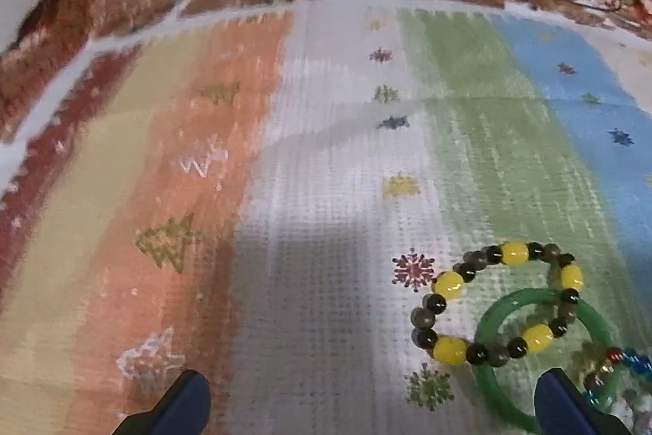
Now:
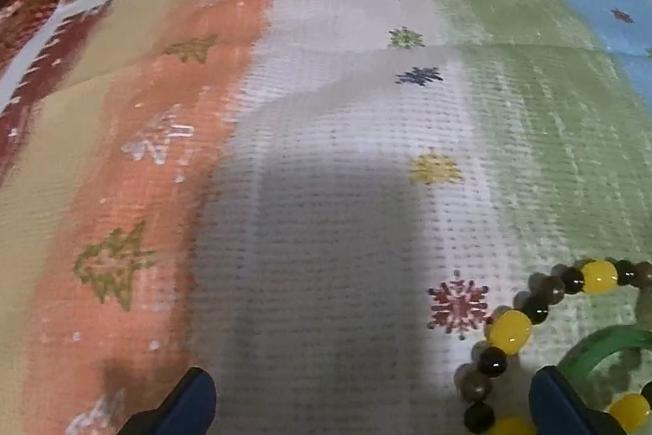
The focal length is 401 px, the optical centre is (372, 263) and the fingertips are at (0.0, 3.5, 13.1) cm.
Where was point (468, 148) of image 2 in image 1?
[425, 173]
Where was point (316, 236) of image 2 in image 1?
[318, 227]
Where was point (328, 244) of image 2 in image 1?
[326, 231]
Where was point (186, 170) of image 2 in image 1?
[224, 181]
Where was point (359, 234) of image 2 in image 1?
[347, 225]
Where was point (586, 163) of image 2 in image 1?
[514, 182]
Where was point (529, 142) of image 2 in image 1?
[471, 168]
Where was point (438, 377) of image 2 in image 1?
[399, 315]
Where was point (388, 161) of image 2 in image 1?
[368, 180]
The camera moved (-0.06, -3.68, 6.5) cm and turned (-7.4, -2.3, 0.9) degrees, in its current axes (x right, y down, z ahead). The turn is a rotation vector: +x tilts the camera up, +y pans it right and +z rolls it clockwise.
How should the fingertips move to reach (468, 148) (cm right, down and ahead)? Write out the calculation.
Match in image 1: (425, 173)
Lens distortion: small
With the camera's turn undone = (425, 173) rotated by (7.4, 2.3, -0.9) degrees = (442, 115)
Parallax in y = 115 - 148 = -33 px
Pixels from centre = 115 - 263 = -148 px
Depth = (focal length × move down - pixels from centre × move ahead) / parallax = (401 × (-3.68) - (-148) × 6.5) / (-33) = (-1475.68 - (-962)) / (-33) = -513.68 / (-33) = 15.6 cm
Right of the camera ≈ 3.9 cm
Down from the camera ≈ -4.7 cm
From the fingertips = (right, down, depth) - fingertips = (3.9, -4.7, 15.6) - (0.0, 3.5, 13.1) = (3.9, -8.2, 2.5) cm
Between the fingers? no
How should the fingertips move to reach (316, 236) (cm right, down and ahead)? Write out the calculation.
Match in image 1: (318, 227)
Lens distortion: small
With the camera's turn undone = (318, 227) rotated by (7.4, 2.3, -0.9) degrees = (332, 175)
Parallax in y = 175 - 236 = -61 px
Pixels from centre = 175 - 263 = -88 px
Depth = (focal length × move down - pixels from centre × move ahead) / parallax = (401 × (-3.68) - (-88) × 6.5) / (-61) = (-1475.68 - (-572)) / (-61) = -903.68 / (-61) = 14.8 cm
Right of the camera = (x - centre x) × depth / focal length = (316 - 372) × 14.8 / 401 = -2.1 cm
Down from the camera = (y - centre y) × depth / focal length = (236 - 263) × 14.8 / 401 = -1.0 cm
From the fingertips = (right, down, depth) - fingertips = (-2.1, -1.0, 14.8) - (0.0, 3.5, 13.1) = (-2.1, -4.5, 1.7) cm
Between the fingers? no
